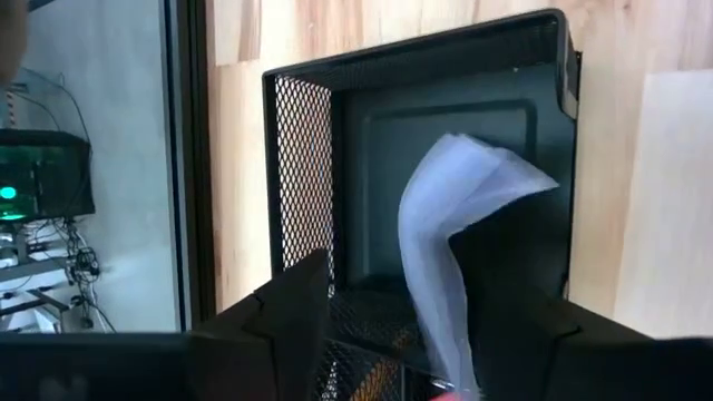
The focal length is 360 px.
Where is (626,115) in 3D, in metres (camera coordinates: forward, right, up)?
(0.120, 0.090, 0.030)

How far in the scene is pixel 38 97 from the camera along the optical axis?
7.739ft

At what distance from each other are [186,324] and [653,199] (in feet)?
0.853

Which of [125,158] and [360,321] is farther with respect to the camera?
[125,158]

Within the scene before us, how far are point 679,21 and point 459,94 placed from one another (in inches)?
2.72

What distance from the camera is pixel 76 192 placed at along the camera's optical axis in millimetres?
2070

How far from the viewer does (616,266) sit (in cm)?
12.6

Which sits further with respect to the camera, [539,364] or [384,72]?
[384,72]

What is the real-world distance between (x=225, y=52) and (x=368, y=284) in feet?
0.537

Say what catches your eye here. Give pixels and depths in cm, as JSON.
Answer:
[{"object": "organizer", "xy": [447, 67], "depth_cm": 13.1}]

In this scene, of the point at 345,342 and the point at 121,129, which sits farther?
the point at 121,129

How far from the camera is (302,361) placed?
0.071 m

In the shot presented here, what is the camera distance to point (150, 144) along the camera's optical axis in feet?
5.879

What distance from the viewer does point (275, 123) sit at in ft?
0.467

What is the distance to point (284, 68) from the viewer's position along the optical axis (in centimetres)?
13.0

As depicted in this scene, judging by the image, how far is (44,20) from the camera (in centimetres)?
226.4

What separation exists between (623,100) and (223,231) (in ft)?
0.727

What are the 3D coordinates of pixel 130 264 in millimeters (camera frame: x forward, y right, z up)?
(2047, -1304, -347)
